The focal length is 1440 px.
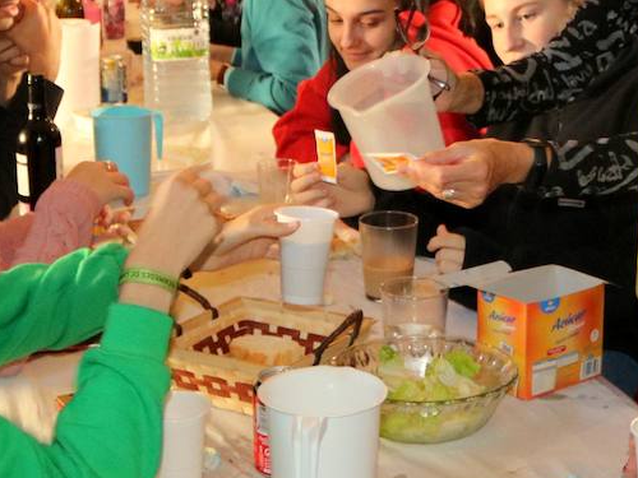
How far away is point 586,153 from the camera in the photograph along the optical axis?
2340 mm

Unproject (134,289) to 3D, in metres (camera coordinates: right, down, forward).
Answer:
(-0.20, 0.05, 1.60)

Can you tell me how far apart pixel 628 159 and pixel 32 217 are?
1021mm

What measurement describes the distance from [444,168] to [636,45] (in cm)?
76

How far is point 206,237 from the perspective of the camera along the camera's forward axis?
1667 mm

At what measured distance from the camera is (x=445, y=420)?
1.84 metres

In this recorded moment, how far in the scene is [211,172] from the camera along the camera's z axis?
3.10m

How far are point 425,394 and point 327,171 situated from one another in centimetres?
99

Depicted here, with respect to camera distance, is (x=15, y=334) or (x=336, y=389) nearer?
(x=336, y=389)

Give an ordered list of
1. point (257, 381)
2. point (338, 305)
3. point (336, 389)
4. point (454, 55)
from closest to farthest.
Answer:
1. point (336, 389)
2. point (257, 381)
3. point (338, 305)
4. point (454, 55)

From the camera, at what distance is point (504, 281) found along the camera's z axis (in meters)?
2.13

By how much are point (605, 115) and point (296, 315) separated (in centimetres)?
87

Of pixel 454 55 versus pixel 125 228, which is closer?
pixel 125 228

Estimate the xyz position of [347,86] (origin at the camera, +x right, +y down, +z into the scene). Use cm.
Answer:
(5, -26, 246)

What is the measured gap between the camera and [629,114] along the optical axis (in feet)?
9.00

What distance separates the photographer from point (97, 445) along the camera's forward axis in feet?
4.91

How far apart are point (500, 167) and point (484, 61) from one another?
5.03ft

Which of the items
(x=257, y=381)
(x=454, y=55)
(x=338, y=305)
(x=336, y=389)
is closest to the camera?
(x=336, y=389)

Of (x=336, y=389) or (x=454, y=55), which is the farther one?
(x=454, y=55)

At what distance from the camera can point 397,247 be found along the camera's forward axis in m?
2.34

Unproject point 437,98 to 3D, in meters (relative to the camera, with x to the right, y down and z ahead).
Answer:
(0.22, -0.26, 2.70)

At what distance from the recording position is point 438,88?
8.52ft

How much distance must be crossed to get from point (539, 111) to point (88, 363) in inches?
58.0
